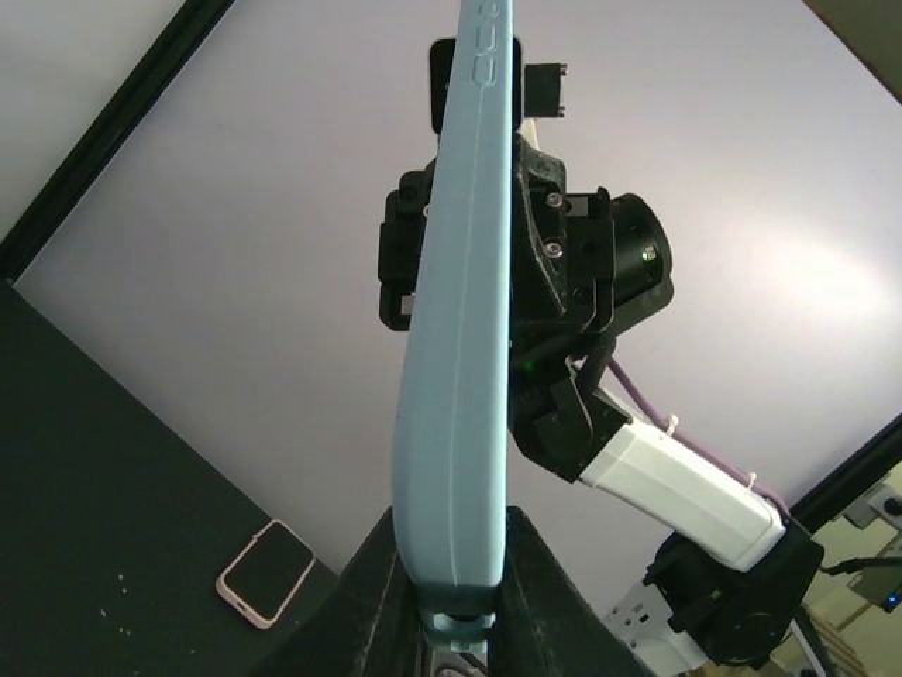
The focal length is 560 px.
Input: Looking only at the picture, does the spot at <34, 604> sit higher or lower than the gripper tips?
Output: Lower
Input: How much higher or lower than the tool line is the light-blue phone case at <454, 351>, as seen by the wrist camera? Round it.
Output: Up by 4 centimetres
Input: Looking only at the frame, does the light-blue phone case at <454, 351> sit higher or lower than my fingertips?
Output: Higher
